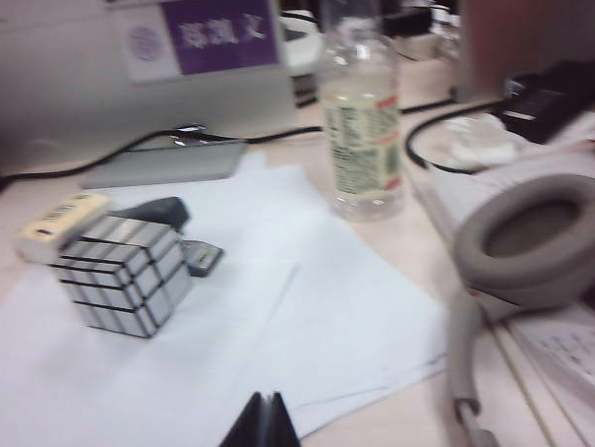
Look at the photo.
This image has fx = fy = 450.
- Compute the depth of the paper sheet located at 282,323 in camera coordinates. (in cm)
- 30.0 cm
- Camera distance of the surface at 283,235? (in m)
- 0.386 m
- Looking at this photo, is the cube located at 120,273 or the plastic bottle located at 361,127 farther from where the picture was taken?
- the plastic bottle
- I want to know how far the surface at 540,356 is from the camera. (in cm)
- 24.7 cm
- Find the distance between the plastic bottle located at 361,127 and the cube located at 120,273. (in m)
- 0.199 m
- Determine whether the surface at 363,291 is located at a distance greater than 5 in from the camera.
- yes
